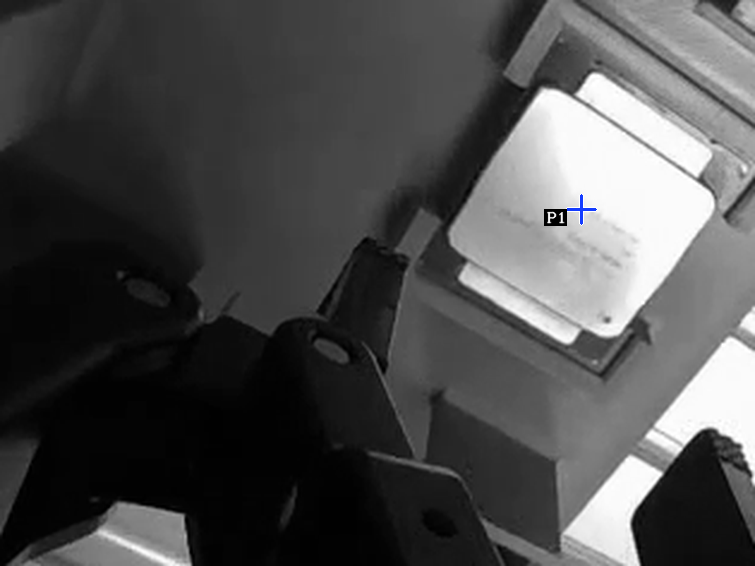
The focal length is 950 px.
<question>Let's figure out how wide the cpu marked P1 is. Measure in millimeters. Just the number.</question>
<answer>43</answer>
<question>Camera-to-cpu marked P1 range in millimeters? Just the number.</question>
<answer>184</answer>
